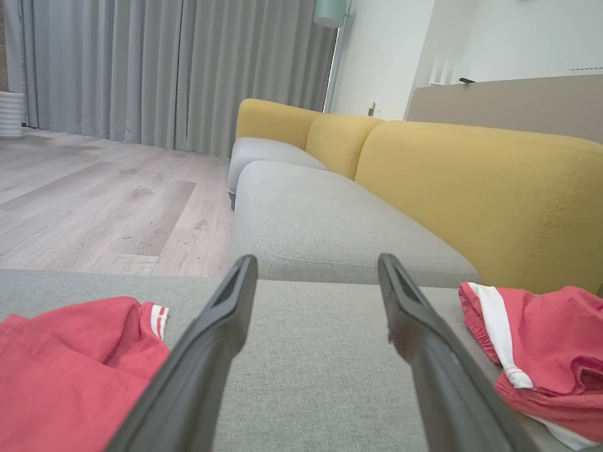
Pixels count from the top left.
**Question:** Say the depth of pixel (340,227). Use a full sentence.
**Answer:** Along the camera's viewing axis, pixel (340,227) is 0.71 m out.

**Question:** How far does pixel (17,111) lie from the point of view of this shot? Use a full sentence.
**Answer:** From the viewpoint of this photo, pixel (17,111) is 2.41 m away.

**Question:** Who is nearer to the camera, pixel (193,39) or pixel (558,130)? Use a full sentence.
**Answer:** Of pixel (558,130) and pixel (193,39), the one nearer the lens is pixel (558,130).

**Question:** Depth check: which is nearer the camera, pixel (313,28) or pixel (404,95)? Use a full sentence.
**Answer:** Of pixel (313,28) and pixel (404,95), the one in front from the camera's view is pixel (404,95).

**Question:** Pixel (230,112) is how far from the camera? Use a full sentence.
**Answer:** The camera depth at pixel (230,112) is 3.38 m.

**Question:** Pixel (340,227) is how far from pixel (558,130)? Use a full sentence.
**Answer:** Pixel (558,130) and pixel (340,227) sit about 0.81 m from each other.

